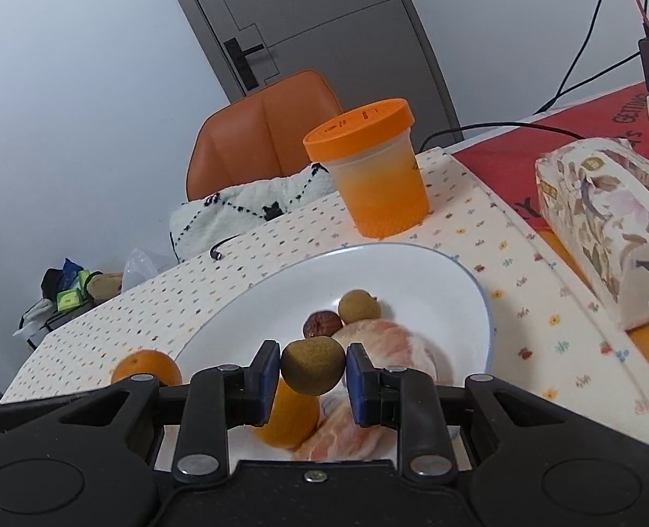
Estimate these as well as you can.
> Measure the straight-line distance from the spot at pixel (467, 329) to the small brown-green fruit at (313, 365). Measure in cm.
About 9.5 centimetres
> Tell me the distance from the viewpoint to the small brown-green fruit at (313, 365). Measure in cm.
About 13.1 centimetres
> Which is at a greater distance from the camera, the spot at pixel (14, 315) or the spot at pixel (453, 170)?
The spot at pixel (14, 315)
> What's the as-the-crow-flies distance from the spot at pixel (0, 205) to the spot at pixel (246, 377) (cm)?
About 231.8 centimetres
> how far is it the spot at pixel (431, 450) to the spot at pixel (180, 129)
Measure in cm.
About 178.2 centimetres
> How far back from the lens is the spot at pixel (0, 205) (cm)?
About 160.9 centimetres
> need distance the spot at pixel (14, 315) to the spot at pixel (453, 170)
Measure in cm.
About 260.6 centimetres
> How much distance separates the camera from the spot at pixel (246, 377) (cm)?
About 10.6 centimetres
